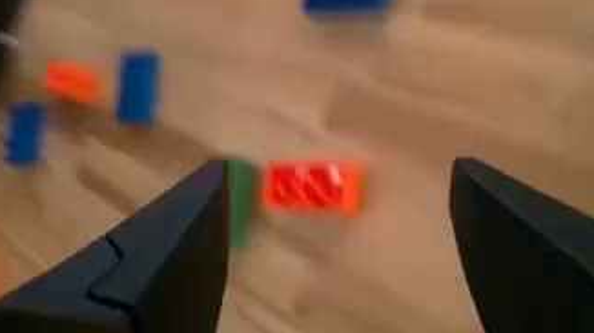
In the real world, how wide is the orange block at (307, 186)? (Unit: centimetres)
3.2 centimetres
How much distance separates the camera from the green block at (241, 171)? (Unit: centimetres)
44.5 centimetres
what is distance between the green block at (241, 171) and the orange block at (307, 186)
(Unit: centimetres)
6.8 centimetres
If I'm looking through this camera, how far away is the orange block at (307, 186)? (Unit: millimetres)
396 millimetres
